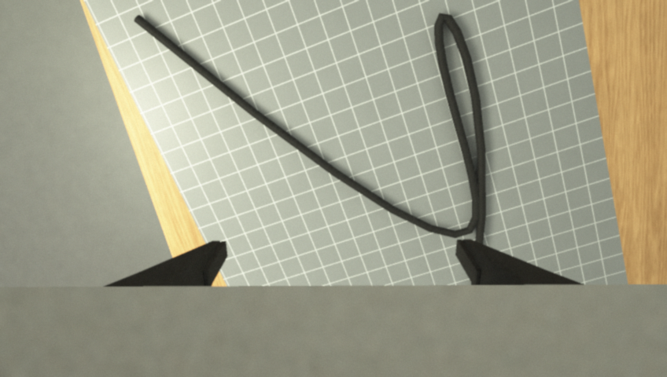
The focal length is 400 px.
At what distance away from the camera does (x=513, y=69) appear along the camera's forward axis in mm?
310

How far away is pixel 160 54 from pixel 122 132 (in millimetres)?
851

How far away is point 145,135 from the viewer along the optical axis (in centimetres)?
33.8

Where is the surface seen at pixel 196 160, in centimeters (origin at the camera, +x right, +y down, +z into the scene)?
(-11.8, -2.4, 34.2)

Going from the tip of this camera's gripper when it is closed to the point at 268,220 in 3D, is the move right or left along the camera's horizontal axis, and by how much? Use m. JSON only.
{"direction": "left", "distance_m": 0.060}

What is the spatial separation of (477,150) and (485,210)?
0.053 meters

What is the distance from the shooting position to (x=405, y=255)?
0.362 metres

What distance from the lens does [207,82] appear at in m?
0.322

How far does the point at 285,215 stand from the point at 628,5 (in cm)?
31.0

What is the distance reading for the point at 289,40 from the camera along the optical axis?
0.310 meters

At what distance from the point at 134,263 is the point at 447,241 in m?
1.081

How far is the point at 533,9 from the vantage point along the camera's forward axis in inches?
11.68

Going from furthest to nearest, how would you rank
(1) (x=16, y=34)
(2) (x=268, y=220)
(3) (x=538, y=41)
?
1. (1) (x=16, y=34)
2. (2) (x=268, y=220)
3. (3) (x=538, y=41)

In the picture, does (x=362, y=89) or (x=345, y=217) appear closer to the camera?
(x=362, y=89)

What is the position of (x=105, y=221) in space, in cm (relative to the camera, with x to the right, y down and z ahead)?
(-65.1, 9.5, 113.7)

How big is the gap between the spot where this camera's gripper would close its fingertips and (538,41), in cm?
27.8

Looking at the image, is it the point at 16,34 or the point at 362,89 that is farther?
the point at 16,34

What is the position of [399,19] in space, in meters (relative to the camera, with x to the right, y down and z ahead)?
(0.050, -0.128, 0.302)

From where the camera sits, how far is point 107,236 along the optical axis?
1.150 meters

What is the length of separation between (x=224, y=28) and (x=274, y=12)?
0.041 m

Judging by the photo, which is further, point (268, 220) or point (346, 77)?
point (268, 220)

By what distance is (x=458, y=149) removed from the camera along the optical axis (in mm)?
331

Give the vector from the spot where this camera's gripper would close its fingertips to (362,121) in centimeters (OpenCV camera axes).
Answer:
(2.1, -7.1, 21.7)

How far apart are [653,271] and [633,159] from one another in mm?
110

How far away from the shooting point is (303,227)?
0.357m

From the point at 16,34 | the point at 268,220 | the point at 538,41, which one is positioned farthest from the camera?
the point at 16,34
